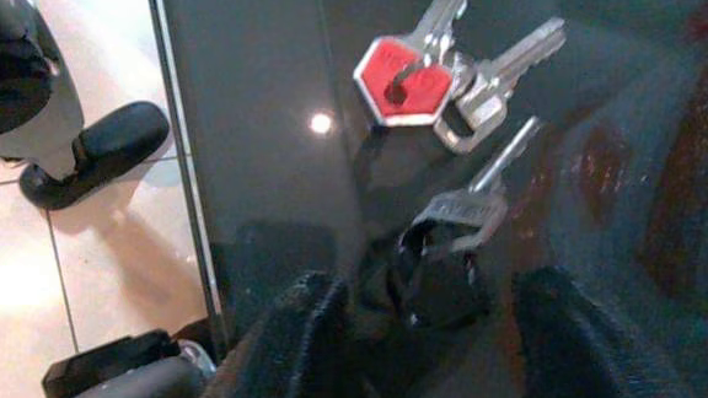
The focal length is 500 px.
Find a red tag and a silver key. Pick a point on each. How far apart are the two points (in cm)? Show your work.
Red tag: pixel (427, 86), depth ≈ 12.2 cm
Silver key: pixel (482, 107), depth ≈ 12.5 cm
Gap in the image plane ≈ 1.5 cm
Depth gap = 12.5 - 12.2 = 0.3 cm
Total distance = √(gap in the image plane² + depth gap²) = √(1.5² + 0.3²) = 1.5 cm
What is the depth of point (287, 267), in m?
0.123
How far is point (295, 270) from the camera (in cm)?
12.5
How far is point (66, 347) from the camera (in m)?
0.580
